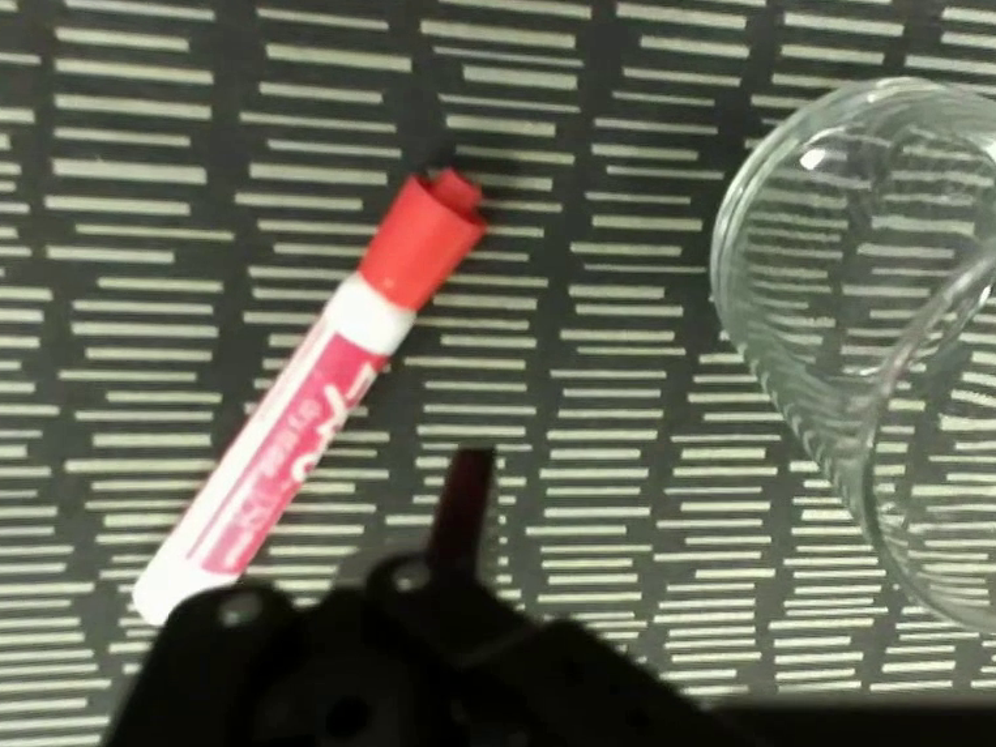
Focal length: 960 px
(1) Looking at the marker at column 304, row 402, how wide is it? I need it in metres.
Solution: roughly 0.017 metres
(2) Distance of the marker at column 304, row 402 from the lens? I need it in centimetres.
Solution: Looks like 20.0 centimetres.
